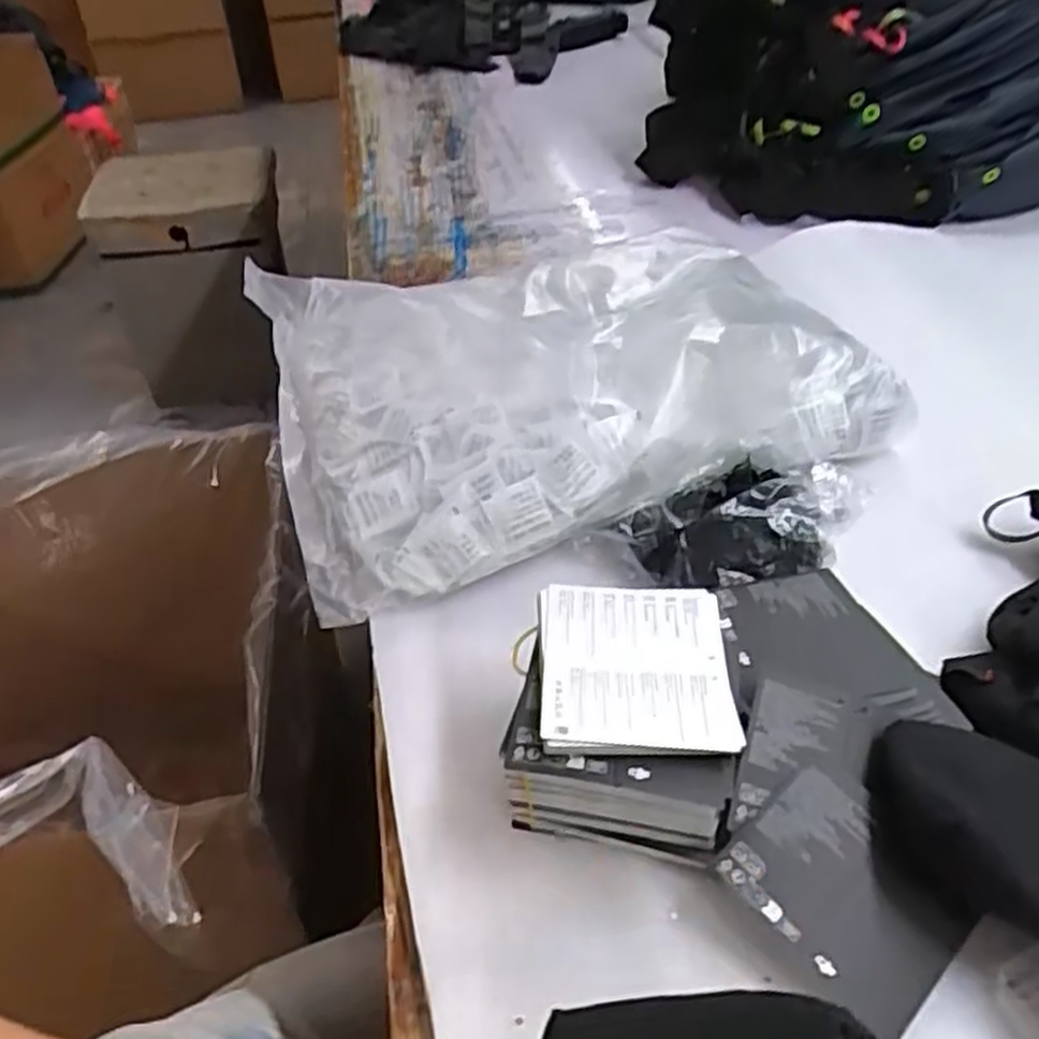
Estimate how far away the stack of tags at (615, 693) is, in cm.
44.1
